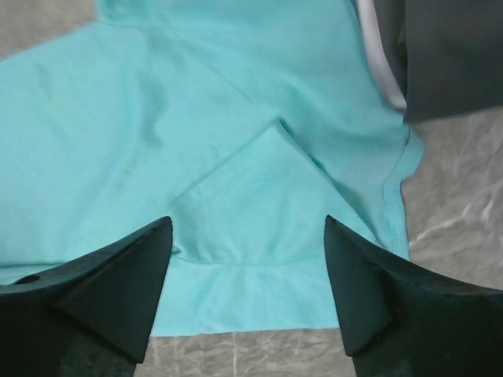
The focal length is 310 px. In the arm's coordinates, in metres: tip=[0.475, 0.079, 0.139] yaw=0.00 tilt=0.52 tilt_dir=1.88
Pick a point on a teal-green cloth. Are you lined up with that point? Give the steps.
Teal-green cloth: at (234, 118)
Spot straight below the gripper: (278, 154)
Error right in the picture: about -0.037 m
Error up in the picture: about 0.030 m
Picture right, in the arm's axes = (cos(yaw), sin(yaw)) = (cos(0.00), sin(0.00)) = (1.000, 0.000)
Picture up, in the arm's axes = (-sin(yaw), cos(yaw)) = (0.000, 1.000)
Move = error right * picture right + error up * picture up = -0.037 * (1.000, 0.000) + 0.030 * (0.000, 1.000) = (-0.037, 0.030) m
Goal = tip + move = (0.475, 0.079) + (-0.037, 0.030) = (0.438, 0.109) m
Distance to move = sqrt((-0.037)^2 + 0.030^2) = 0.048 m
Lined up (within 0.02 m)? 0.048 >= 0.02, so no
